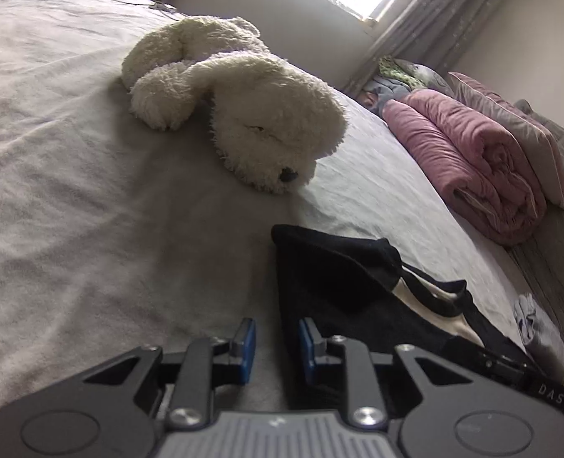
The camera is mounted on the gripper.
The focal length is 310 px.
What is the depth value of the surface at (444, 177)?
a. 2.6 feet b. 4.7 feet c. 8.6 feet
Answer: a
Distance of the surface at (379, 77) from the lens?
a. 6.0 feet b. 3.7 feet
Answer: a
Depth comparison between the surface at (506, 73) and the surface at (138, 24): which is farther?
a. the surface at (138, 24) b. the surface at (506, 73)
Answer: b
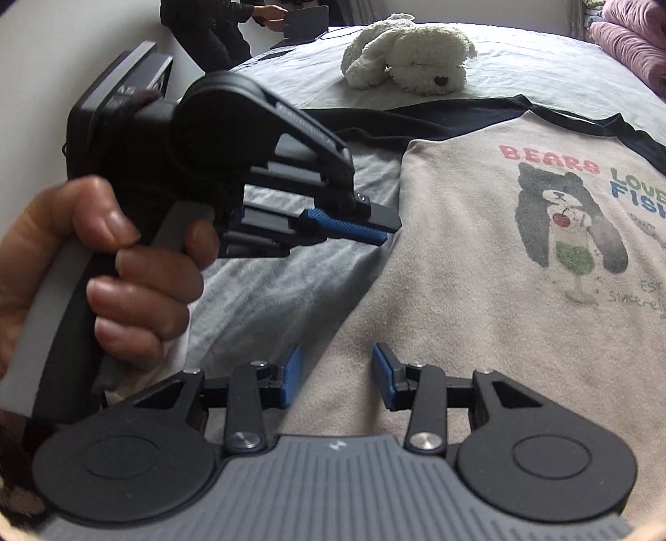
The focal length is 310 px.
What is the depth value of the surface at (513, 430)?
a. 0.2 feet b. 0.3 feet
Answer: a
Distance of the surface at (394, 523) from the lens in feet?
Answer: 0.1 feet.
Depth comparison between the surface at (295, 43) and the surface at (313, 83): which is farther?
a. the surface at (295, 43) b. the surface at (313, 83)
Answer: a
